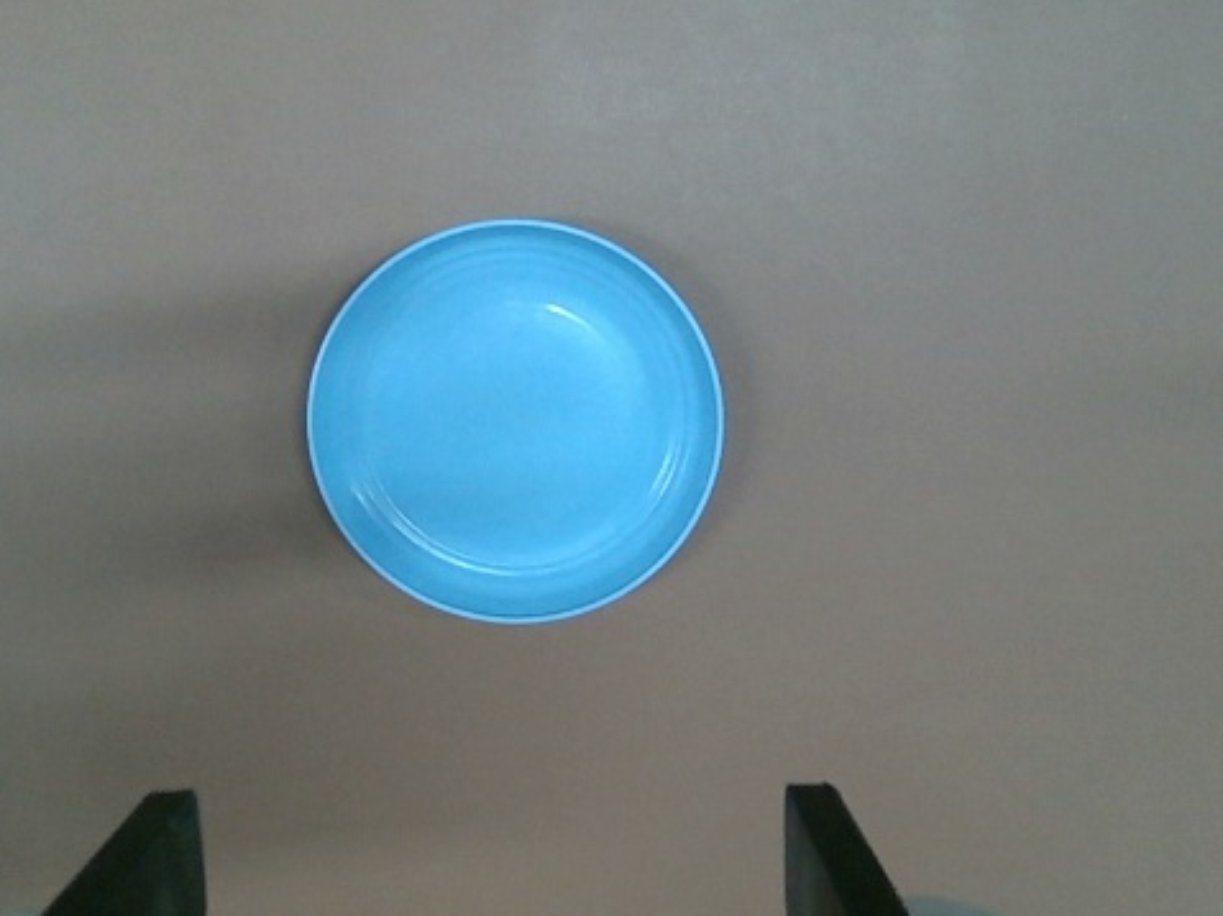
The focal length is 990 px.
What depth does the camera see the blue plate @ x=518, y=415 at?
It's 48.9 cm away.

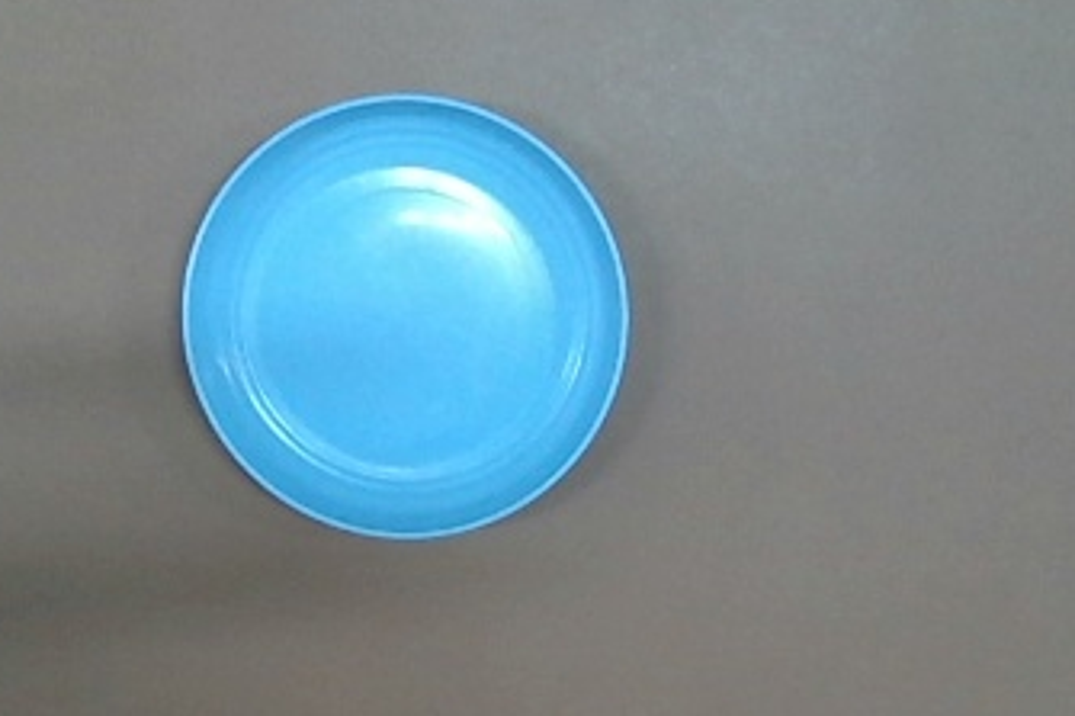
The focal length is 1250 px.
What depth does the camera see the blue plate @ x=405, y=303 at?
It's 56.9 cm away.

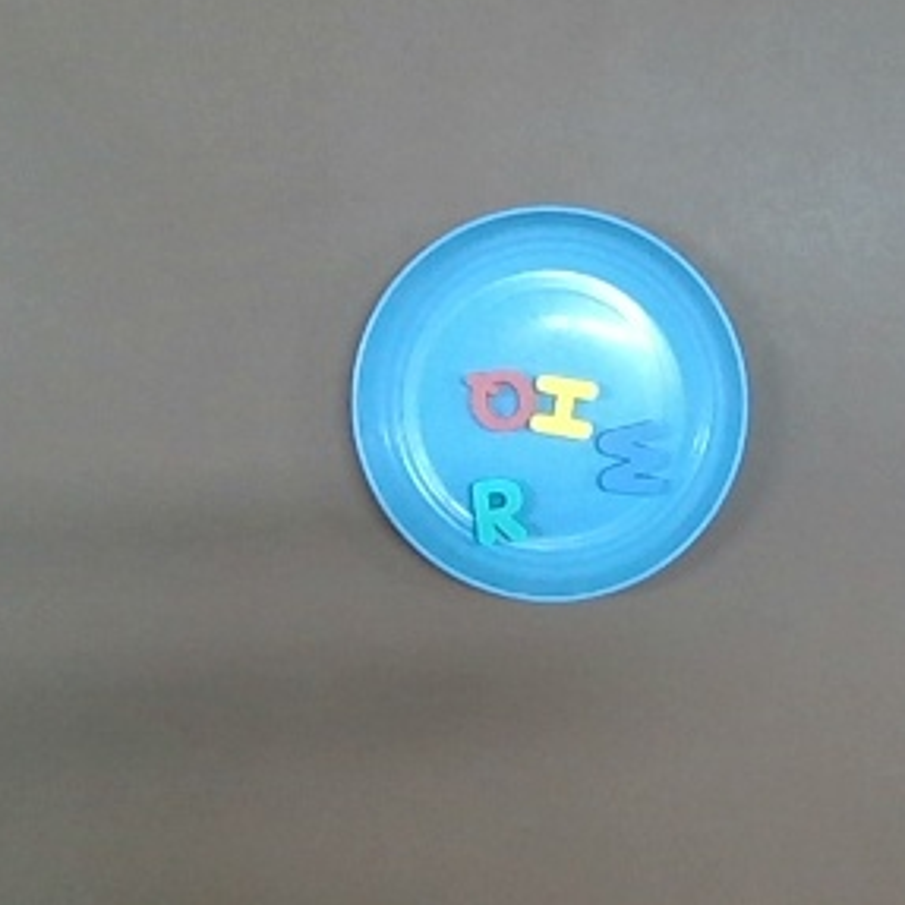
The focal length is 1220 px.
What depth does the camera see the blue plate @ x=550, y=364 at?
It's 62.6 cm away.

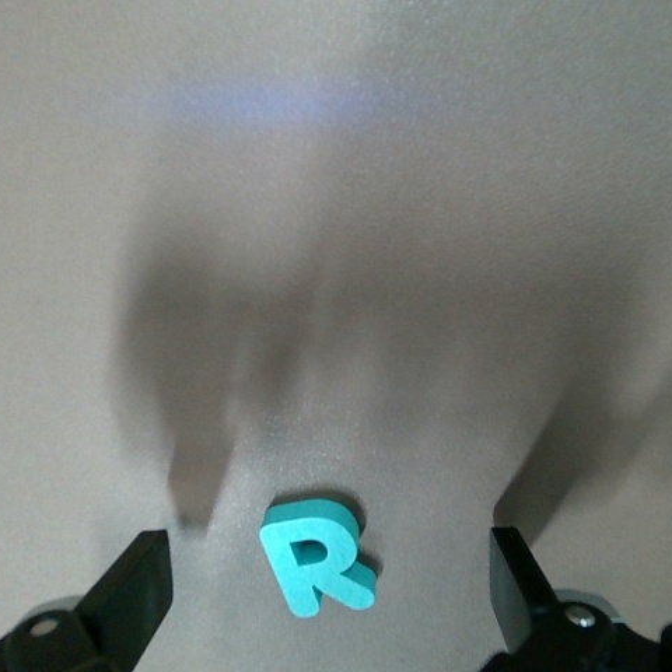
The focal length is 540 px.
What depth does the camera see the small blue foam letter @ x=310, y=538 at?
It's 14.0 cm away.

